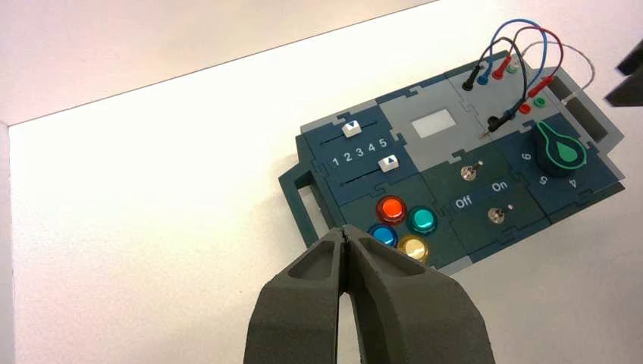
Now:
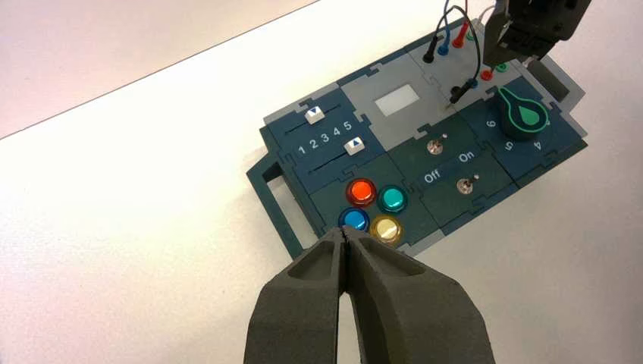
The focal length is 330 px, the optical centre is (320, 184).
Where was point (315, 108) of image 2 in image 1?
[353, 122]
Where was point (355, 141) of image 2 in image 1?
[390, 158]
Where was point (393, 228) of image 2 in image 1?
[421, 249]
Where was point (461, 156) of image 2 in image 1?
[494, 185]
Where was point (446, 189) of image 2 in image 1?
[477, 216]
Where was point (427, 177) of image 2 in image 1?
[458, 202]
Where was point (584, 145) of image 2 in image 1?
[621, 188]
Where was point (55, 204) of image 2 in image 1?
[85, 187]
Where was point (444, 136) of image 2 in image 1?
[480, 163]
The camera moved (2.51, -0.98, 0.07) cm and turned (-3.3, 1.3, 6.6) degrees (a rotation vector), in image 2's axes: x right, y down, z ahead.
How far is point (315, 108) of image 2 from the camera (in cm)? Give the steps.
In image 1: (353, 122)
Lens distortion: small
Corrected for the turn = (353, 122) rotated by (3.3, -1.3, -6.6) degrees = (337, 99)
Parallax in x = 337 - 315 = 22 px
Pixels from centre = 337 - 320 = 17 px
Depth = (focal length * move right - pixels from centre * move ahead) / parallax = (330 * 2.51 - 17 * 0.07) / 22 = (828.3 - 1.19) / 22 = 827.11 / 22 = 37.6 cm
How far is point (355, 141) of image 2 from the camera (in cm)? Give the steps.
In image 1: (390, 158)
Lens distortion: small
Corrected for the turn = (390, 158) rotated by (3.3, -1.3, -6.6) degrees = (378, 131)
Parallax in x = 378 - 355 = 23 px
Pixels from centre = 378 - 320 = 58 px
Depth = (focal length * move right - pixels from centre * move ahead) / parallax = (330 * 2.51 - 58 * 0.07) / 23 = (828.3 - 4.06) / 23 = 824.24 / 23 = 35.8 cm
